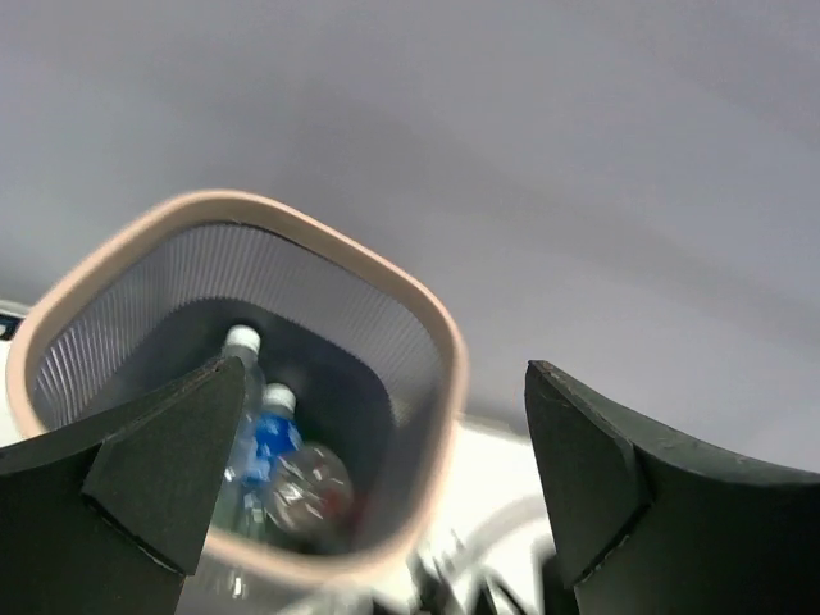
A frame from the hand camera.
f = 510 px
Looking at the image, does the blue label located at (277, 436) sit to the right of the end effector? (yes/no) no
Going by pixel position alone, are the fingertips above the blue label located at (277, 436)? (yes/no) yes
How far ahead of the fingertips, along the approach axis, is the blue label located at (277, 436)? 12.5 centimetres
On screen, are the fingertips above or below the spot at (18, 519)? above
